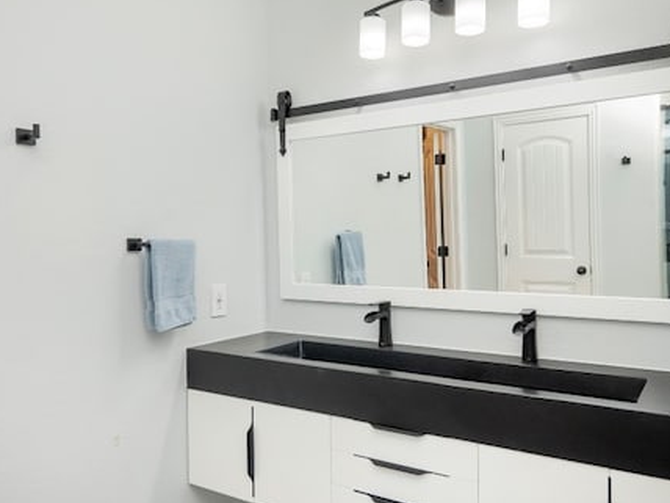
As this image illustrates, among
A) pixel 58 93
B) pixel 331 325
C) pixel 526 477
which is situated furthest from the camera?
pixel 331 325

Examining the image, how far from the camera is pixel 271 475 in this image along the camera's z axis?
76.5 inches

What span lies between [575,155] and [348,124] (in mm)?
862

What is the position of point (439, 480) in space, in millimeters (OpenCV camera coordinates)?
(287, 629, 1597)

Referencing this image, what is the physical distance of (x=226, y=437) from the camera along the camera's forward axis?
80.9 inches

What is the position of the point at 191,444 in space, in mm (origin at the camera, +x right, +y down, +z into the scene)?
(-523, 705, 2161)

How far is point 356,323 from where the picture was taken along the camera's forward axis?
2279 millimetres

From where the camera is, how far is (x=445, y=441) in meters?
1.59

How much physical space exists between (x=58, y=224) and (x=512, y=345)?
57.6 inches

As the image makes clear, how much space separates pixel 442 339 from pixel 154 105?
1295 mm

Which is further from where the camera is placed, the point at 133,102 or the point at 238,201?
the point at 238,201

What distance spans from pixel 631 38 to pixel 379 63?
0.87m

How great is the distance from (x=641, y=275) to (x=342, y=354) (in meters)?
1.07

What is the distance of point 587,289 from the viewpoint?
1.79 meters

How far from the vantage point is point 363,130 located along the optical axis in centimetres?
225

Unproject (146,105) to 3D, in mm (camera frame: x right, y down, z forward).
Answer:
(-641, -496, 2031)

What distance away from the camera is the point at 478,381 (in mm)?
1895

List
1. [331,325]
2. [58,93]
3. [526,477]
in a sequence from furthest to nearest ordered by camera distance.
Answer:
[331,325] > [58,93] > [526,477]

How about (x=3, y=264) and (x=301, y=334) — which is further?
(x=301, y=334)

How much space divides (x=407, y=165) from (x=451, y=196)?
8.4 inches

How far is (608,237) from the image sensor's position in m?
1.76

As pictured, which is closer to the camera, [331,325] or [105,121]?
[105,121]

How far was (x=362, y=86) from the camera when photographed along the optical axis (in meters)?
2.24
